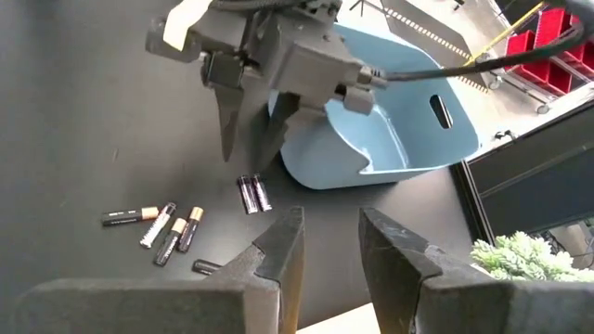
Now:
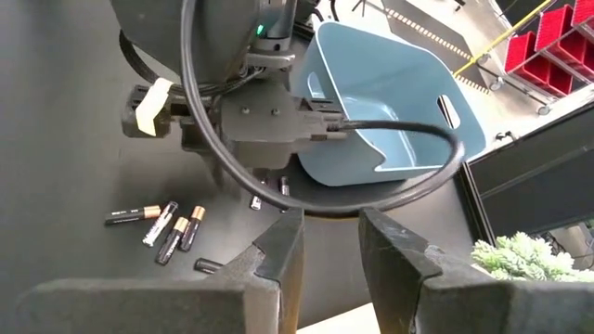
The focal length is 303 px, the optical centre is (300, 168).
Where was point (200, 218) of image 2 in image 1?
[198, 219]
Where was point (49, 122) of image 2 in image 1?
[46, 123]
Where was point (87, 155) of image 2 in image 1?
[84, 156]
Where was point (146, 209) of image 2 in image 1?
[143, 210]
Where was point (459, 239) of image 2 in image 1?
[459, 239]
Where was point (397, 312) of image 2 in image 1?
on the gripper
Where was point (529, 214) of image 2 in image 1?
[530, 213]
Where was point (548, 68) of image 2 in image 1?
[548, 66]
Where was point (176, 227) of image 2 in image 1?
[174, 228]
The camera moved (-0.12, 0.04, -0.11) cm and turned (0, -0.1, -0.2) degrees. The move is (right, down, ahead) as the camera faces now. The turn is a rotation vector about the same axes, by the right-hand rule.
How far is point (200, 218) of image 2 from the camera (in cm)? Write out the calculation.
Match in image 1: (198, 219)
Lens distortion: small
Without the rotation = (198, 219) rotated by (0, 0.1, 0.2) degrees = (198, 219)
Parallax in x = 198 - 200 = -2 px, too small to triangulate
Depth by eye ≈ 28.8 cm
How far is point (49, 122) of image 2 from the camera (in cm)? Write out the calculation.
Match in image 1: (46, 123)
Lens distortion: small
Without the rotation = (46, 123) rotated by (0, 0.1, 0.2) degrees = (47, 122)
Parallax in x = 47 - 49 = -2 px, too small to triangulate
Depth by eye ≈ 26.7 cm
